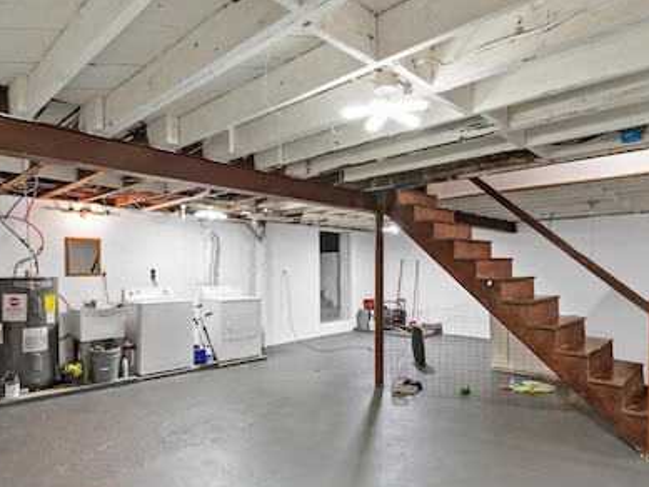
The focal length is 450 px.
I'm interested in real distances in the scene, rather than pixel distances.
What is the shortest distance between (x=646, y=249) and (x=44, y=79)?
7529mm

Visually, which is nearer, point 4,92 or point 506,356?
point 4,92

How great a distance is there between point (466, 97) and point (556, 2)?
30.1 inches

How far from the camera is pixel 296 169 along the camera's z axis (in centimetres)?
398

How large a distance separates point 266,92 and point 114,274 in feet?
15.5

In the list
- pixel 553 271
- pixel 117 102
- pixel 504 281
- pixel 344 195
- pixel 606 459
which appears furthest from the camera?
pixel 553 271

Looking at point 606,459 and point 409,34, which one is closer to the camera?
point 409,34

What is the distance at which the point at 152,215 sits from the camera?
6482 millimetres

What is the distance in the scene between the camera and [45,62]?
208 centimetres

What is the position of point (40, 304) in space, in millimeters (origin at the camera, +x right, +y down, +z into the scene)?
(-3080, 685, 5001)

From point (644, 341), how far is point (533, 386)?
2.85 m

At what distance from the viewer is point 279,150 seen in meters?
3.51

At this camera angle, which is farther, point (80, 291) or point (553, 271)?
point (553, 271)

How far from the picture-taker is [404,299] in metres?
9.31

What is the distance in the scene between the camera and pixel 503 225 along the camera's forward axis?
24.6ft

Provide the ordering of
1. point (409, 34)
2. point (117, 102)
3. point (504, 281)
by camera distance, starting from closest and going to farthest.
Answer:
point (409, 34) → point (117, 102) → point (504, 281)

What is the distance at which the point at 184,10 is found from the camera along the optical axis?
1757mm

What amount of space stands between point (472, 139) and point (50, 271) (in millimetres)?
5099

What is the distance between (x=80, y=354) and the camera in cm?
534

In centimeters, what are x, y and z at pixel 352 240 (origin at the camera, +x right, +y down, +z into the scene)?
(65, -2, 976)

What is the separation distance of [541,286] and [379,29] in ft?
22.6

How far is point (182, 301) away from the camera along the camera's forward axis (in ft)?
19.8

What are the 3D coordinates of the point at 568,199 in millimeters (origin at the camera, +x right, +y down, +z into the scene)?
(2998, -528, 5347)
